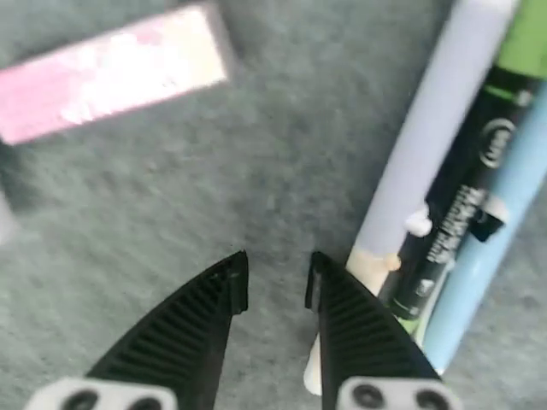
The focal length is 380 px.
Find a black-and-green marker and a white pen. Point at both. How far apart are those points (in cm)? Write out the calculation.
Black-and-green marker: pixel (479, 170), depth ≈ 9.4 cm
White pen: pixel (427, 161), depth ≈ 9.5 cm
Offset in the image plane ≈ 1.2 cm
Depth offset = 9.5 - 9.4 = 0.1 cm
Total distance = √(offset in the image plane² + depth offset²) = √(1.2² + 0.1²) = 1.2 cm
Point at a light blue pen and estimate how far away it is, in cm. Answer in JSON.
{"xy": [504, 239], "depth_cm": 10.2}
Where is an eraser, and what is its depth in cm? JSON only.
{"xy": [112, 73], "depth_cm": 8.4}
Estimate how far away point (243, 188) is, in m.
0.113
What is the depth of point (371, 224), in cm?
10.7
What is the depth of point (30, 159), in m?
0.111
